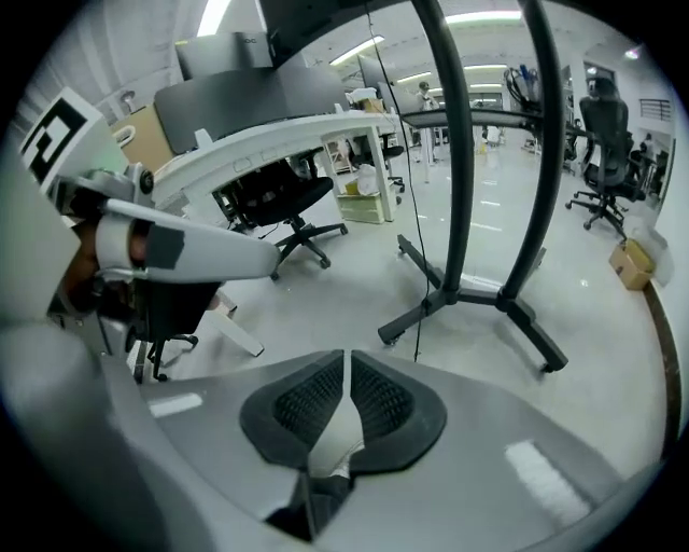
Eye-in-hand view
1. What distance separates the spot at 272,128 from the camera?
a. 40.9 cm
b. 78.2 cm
a.
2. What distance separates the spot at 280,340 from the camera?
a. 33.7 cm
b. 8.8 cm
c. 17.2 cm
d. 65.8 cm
d.
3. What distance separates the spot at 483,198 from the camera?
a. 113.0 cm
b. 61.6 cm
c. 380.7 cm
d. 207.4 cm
a.
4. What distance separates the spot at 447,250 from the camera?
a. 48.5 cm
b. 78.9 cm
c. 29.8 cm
b.
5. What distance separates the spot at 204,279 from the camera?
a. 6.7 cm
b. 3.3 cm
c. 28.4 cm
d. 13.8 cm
a.
